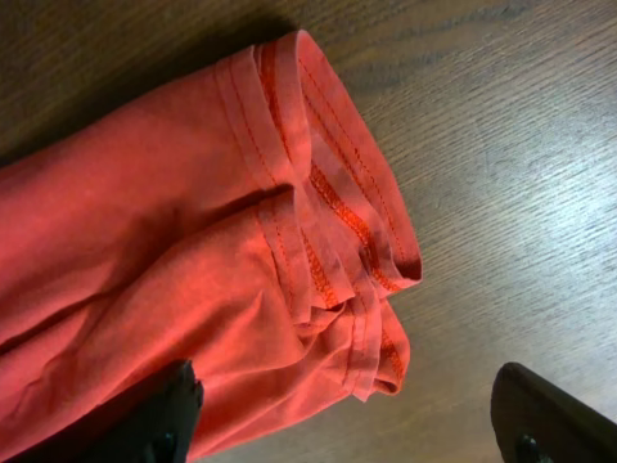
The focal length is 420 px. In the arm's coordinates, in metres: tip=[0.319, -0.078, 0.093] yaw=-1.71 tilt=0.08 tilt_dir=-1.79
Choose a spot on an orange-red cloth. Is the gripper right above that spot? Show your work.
Orange-red cloth: pixel (196, 237)
Going straight down, the gripper lands at: (330, 226)
Offset right in the picture ≈ -0.051 m
Offset up in the picture ≈ 0.003 m
Picture right, in the arm's axes = (cos(yaw), sin(yaw)) = (cos(-1.71), sin(-1.71)) = (-0.139, -0.990)
Picture up, in the arm's axes = (-sin(yaw), cos(yaw)) = (0.990, -0.139)
Move = offset right × picture right + offset up × picture up = -0.051 × (-0.139, -0.990) + 0.003 × (0.990, -0.139) = (0.010, 0.050) m
Goal = tip + move = (0.319, -0.078) + (0.010, 0.050) = (0.329, -0.028) m
Length of the move = √(0.010² + 0.050²) = 0.051 m
Lined up (within 0.02 m)? 0.051 ≥ 0.02, so no
